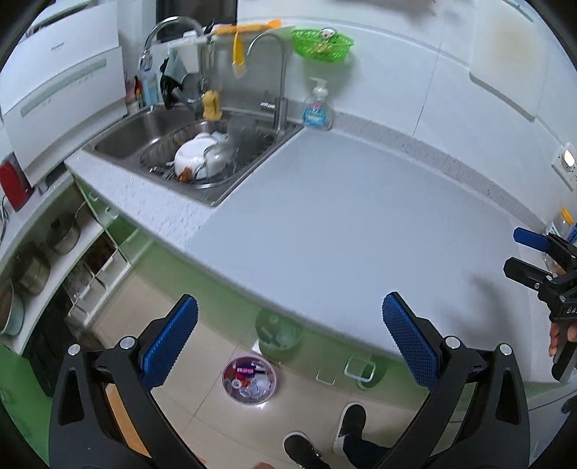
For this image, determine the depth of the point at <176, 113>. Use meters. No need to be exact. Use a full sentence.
The point at <176, 113> is at a depth of 0.70 meters.

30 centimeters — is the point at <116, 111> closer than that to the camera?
No.

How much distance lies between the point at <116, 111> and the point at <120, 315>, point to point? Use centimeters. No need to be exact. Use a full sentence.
A string stretched from the point at <116, 111> to the point at <120, 315> would measure 106 centimeters.

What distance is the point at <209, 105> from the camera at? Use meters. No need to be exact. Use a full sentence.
The point at <209, 105> sits 0.52 meters from the camera.

